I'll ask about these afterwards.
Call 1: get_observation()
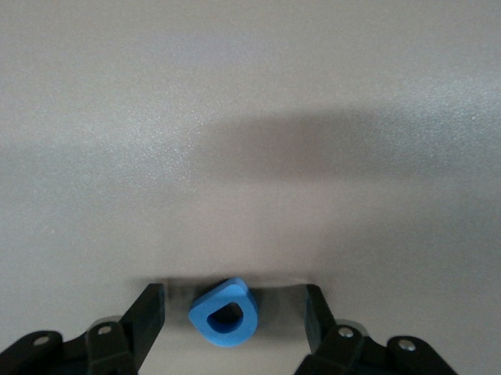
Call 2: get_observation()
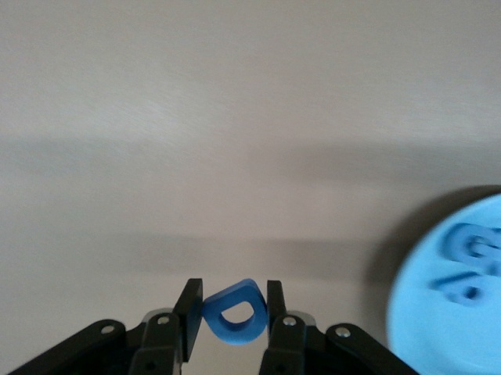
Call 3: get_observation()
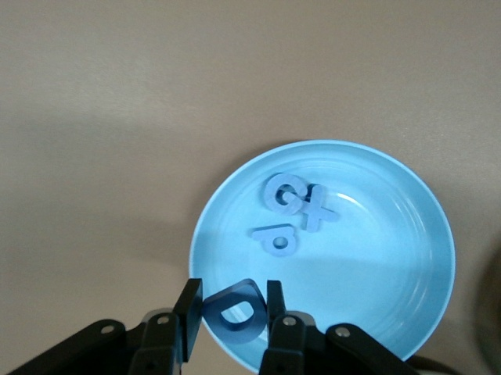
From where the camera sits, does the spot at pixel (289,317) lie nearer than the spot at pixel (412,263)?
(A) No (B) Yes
(B)

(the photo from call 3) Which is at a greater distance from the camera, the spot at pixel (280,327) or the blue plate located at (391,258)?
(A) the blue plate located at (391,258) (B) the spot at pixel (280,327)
(A)

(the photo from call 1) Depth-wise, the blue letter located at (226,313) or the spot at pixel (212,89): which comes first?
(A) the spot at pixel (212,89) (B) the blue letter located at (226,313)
(A)

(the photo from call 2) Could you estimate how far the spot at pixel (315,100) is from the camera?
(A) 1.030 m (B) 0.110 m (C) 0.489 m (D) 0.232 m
(D)

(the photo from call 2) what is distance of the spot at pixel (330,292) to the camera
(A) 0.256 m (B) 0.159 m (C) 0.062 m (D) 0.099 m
(A)

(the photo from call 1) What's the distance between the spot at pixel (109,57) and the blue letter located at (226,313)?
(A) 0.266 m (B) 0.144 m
(B)

